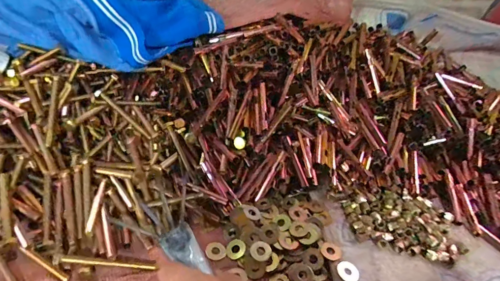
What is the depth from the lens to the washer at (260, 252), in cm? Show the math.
Opposite edges: (249, 251), (272, 251)
True span parallel to the image plane ≈ 2.7 cm
Span in the image = 272 − 249 = 23 px
Focal length ≈ 330 px
Depth = focal length × true span / span in the image = 330 × 2.7 / 23 = 38.7 cm
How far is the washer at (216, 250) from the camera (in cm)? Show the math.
Opposite edges: (204, 251), (226, 251)
True span parallel to the image plane ≈ 2.6 cm
Span in the image = 226 − 204 = 22 px
Depth = focal length × true span / span in the image = 330 × 2.6 / 22 = 39.0 cm
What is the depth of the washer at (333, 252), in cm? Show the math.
Opposite edges: (320, 251), (341, 251)
True span parallel to the image plane ≈ 2.6 cm
Span in the image = 341 − 320 = 21 px
Depth = focal length × true span / span in the image = 330 × 2.6 / 21 = 40.9 cm
